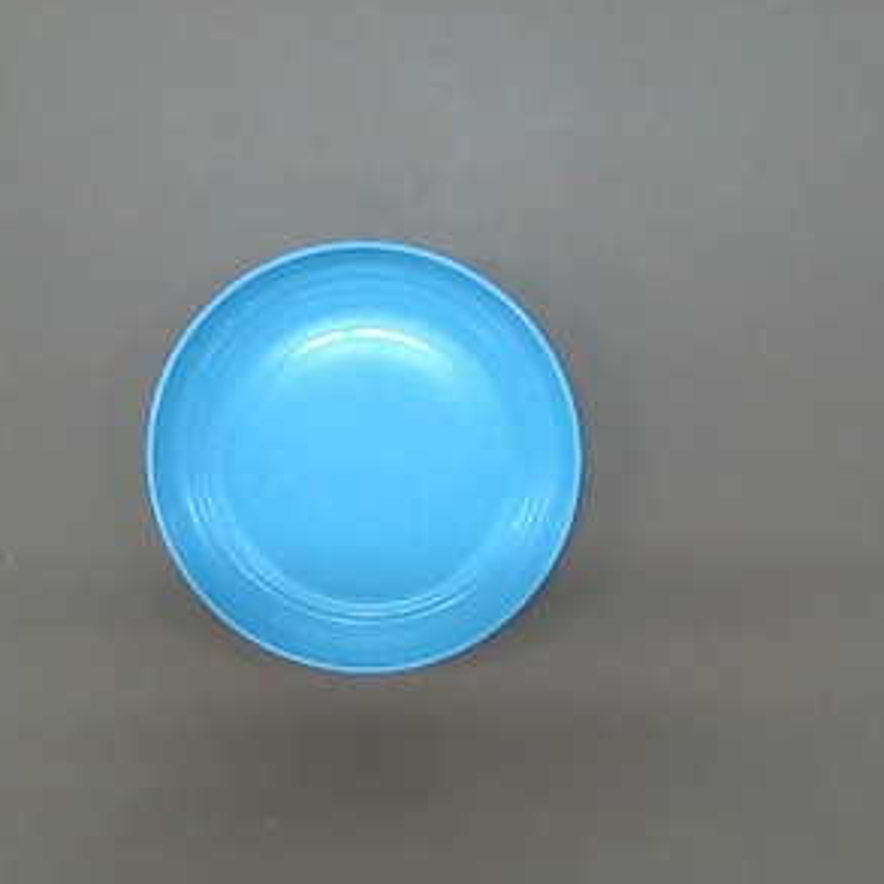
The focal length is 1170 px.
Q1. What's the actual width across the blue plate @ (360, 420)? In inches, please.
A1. 8

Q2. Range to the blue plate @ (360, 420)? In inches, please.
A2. 22

